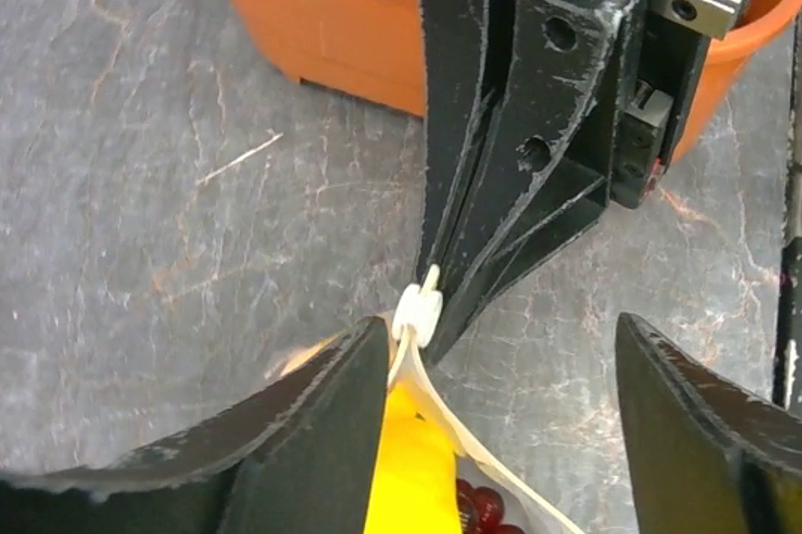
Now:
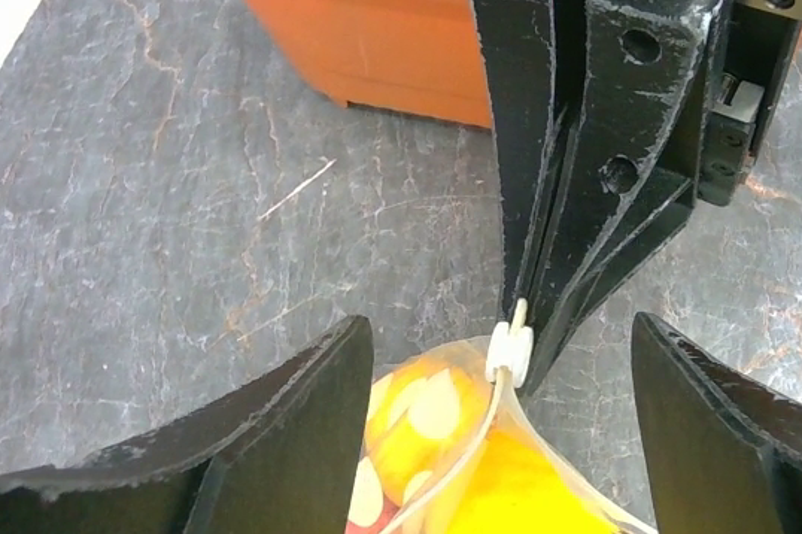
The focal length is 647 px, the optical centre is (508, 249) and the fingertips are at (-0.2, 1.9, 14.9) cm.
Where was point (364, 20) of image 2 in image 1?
[328, 0]
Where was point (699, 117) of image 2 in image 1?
[612, 113]
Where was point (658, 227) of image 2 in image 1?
[570, 219]
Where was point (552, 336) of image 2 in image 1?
[460, 306]
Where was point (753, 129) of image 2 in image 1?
[662, 135]
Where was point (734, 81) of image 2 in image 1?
[649, 89]
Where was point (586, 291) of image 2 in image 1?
[499, 270]
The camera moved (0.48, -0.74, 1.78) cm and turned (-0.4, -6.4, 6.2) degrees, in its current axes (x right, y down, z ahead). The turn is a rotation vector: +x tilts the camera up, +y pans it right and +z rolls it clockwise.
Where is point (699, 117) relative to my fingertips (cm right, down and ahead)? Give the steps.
Match in image 1: (612, 113)
Lens distortion: too large to triangulate
Estimated depth ≈ 14.7 cm
Right of the camera = (x - centre x) * depth / focal length = (699 - 508) * 14.7 / 647 = 4.3 cm
Down from the camera = (y - centre y) * depth / focal length = (117 - 249) * 14.7 / 647 = -3.0 cm
From the fingertips = (right, down, depth) - fingertips = (4.3, -3.0, 14.7) - (-0.2, 1.9, 14.9) = (4.5, -4.9, -0.2) cm
Between the fingers? no
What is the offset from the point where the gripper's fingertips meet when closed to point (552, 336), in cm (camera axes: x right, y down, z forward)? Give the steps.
Match in image 1: (460, 306)
Lens distortion: small
Without the rotation = (460, 306) rotated by (0.4, 6.4, -6.2) degrees = (538, 302)
Shift in y = 302 - 336 = -34 px
Pixels from centre = 302 - 249 = 53 px
Depth = (focal length * move down - pixels from centre * move ahead) / shift = (647 * (-0.74) - 53 * 1.78) / (-34) = (-478.78 - 94.34) / (-34) = -573.12 / (-34) = 16.9 cm
Right of the camera = (x - centre x) * depth / focal length = (552 - 508) * 16.9 / 647 = 1.1 cm
Down from the camera = (y - centre y) * depth / focal length = (336 - 249) * 16.9 / 647 = 2.3 cm
From the fingertips = (right, down, depth) - fingertips = (1.1, 2.3, 16.9) - (-0.2, 1.9, 14.9) = (1.3, 0.4, 2.0) cm
Between the fingers? maybe
